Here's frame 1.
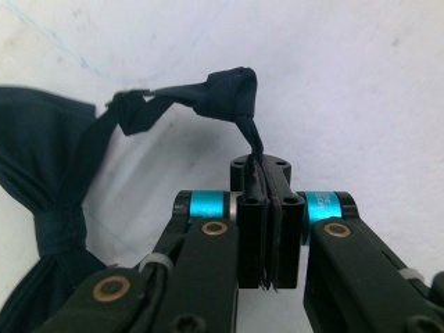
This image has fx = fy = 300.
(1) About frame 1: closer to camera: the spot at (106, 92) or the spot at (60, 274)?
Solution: spot at (60, 274)
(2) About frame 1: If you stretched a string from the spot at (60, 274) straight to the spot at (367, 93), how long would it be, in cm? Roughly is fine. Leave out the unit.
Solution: 14
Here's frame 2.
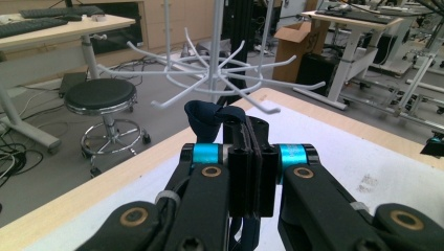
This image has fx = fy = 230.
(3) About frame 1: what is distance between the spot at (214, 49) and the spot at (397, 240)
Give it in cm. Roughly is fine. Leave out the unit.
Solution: 12
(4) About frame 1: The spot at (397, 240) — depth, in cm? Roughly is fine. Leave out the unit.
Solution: 12
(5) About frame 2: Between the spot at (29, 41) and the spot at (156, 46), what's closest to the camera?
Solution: spot at (29, 41)
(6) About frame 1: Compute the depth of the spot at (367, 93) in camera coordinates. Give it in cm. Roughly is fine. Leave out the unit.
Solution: 13
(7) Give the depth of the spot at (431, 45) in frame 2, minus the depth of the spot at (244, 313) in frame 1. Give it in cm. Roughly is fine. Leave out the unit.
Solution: 166
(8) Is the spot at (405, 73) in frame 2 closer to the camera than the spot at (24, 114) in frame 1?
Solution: nope
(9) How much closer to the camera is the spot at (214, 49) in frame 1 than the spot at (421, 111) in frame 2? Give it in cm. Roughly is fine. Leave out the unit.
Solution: 188
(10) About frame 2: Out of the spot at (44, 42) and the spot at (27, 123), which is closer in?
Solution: spot at (44, 42)
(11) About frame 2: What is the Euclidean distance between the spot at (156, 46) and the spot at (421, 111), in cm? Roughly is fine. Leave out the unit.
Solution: 281
